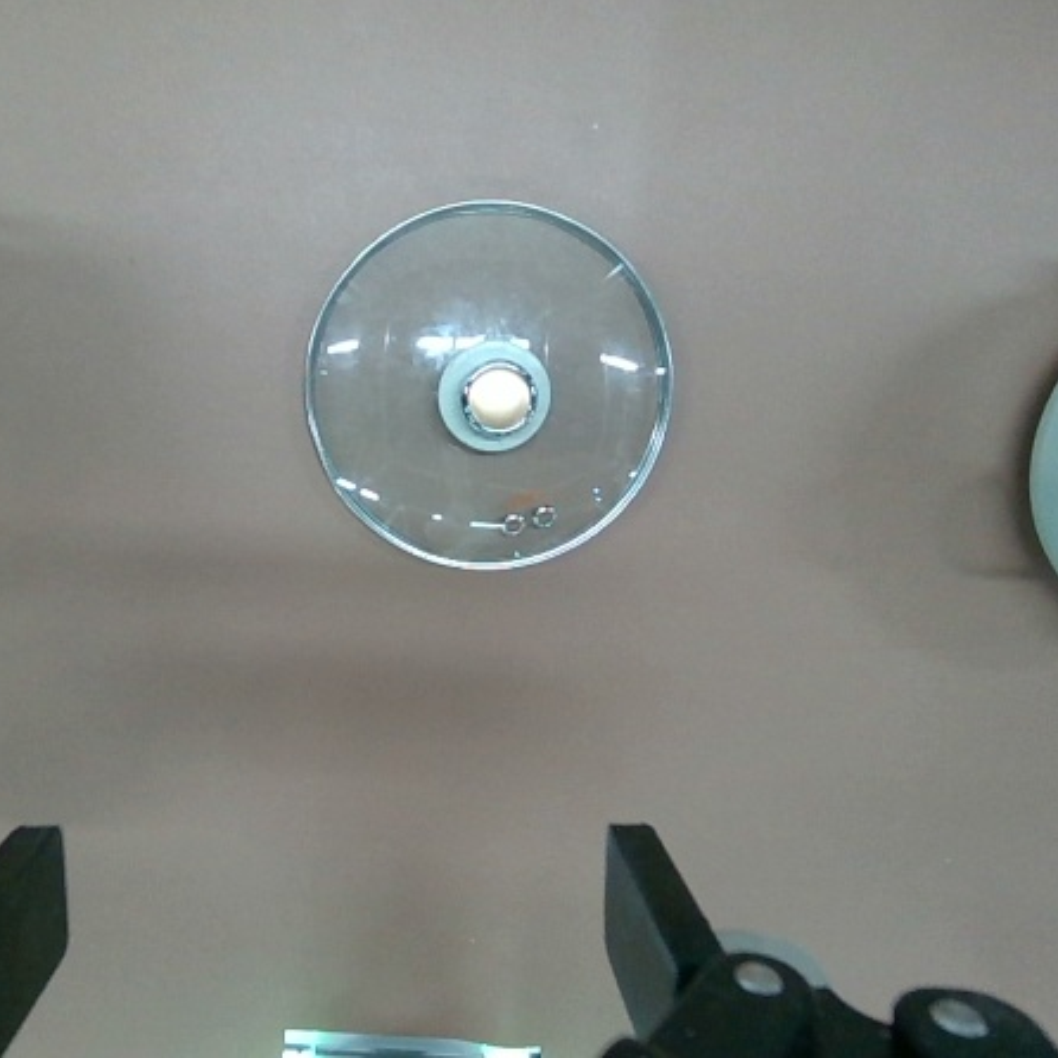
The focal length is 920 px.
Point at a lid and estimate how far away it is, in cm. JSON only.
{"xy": [492, 368], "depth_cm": 58.1}
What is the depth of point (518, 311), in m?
0.596
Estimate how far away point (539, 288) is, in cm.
59.3
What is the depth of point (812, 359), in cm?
60.2
